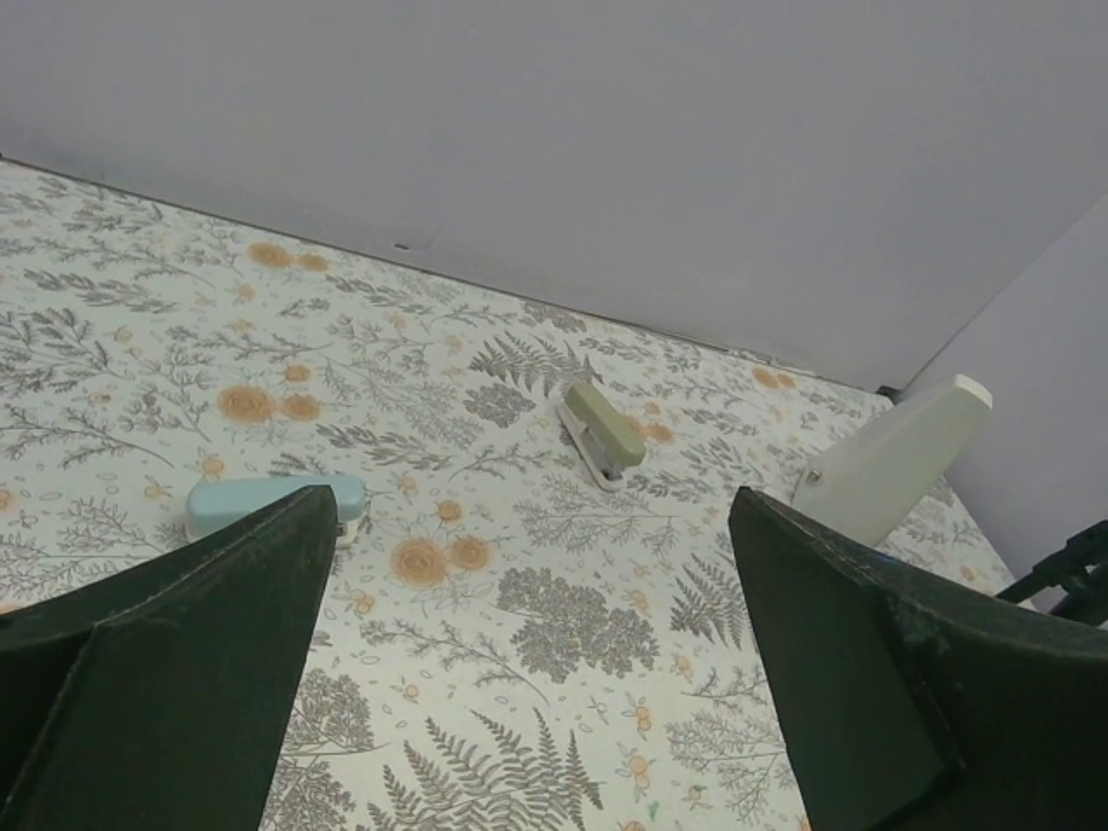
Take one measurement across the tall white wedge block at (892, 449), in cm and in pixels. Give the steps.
Physical span: about 8.1 cm
Endpoints: (867, 424), (930, 488)
Span in the image = sqrt((930 - 867)^2 + (488 - 424)^2) = 90 px
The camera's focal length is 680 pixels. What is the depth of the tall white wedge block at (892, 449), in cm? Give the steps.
Distance from the camera = focal length * physical span / span in the image = 680 * 8.1 / 90 = 61.2 cm
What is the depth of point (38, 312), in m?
0.495
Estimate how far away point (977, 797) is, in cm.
7.0
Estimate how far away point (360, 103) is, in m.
0.637
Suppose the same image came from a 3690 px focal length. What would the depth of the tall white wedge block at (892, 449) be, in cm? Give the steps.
Distance from the camera = focal length * physical span / span in the image = 3690 * 8.1 / 90 = 332.1 cm
